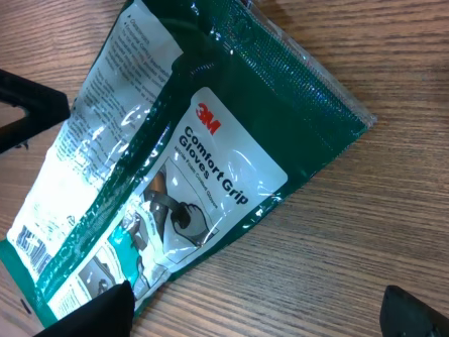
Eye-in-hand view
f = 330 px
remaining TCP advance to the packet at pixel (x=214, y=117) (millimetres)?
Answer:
83 millimeters
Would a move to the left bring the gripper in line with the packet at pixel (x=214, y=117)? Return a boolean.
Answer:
true
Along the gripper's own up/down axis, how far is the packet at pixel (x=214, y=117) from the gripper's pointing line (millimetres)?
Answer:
up 34 millimeters
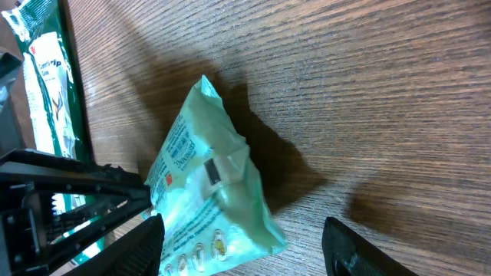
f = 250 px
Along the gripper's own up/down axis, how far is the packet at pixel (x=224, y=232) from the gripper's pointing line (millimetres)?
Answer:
down 4 millimeters
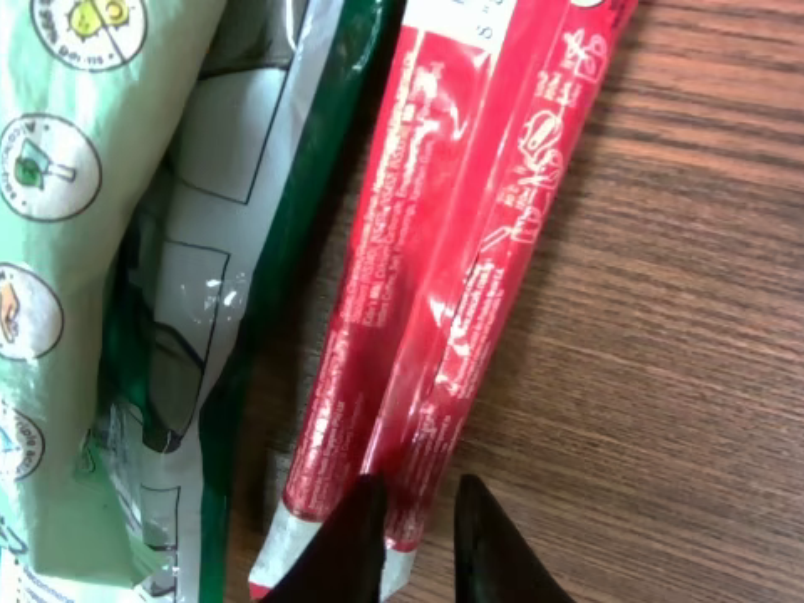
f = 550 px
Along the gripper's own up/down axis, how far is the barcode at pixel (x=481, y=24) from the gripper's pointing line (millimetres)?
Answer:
up 75 millimeters
